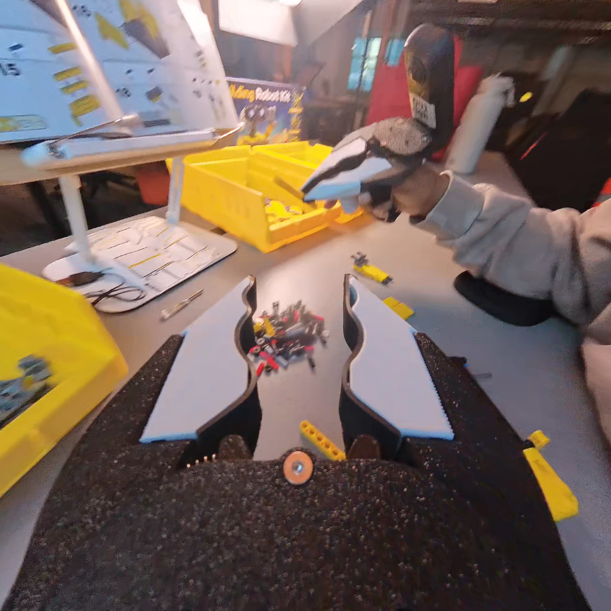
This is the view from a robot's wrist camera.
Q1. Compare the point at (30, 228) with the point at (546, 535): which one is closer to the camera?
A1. the point at (546, 535)

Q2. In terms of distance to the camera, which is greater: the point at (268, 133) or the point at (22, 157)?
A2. the point at (268, 133)

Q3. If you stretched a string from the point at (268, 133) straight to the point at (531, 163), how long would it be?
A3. 1.141 m

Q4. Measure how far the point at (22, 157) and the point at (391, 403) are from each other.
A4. 0.321 m

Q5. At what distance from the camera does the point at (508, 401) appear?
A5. 0.268 m

